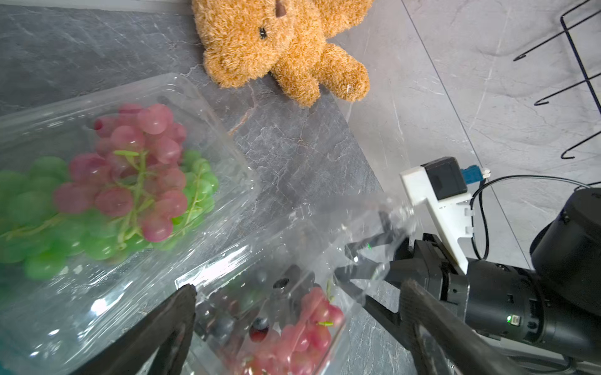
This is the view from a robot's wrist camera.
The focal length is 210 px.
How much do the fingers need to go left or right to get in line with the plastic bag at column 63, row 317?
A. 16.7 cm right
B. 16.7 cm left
B. 16.7 cm left
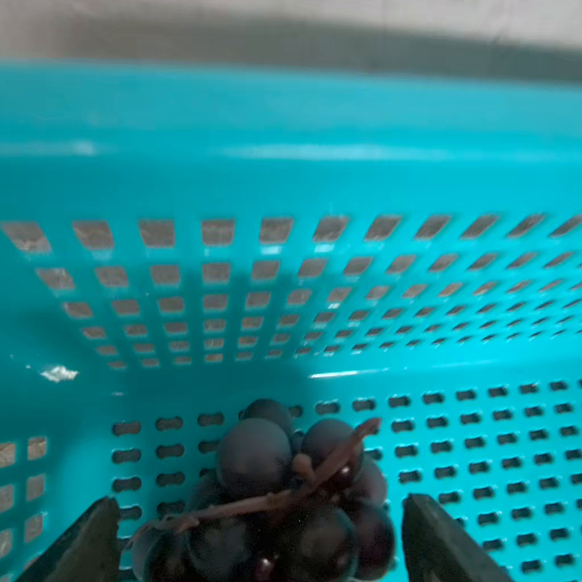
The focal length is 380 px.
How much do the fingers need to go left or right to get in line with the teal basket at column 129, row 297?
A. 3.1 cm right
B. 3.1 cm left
B. 3.1 cm left
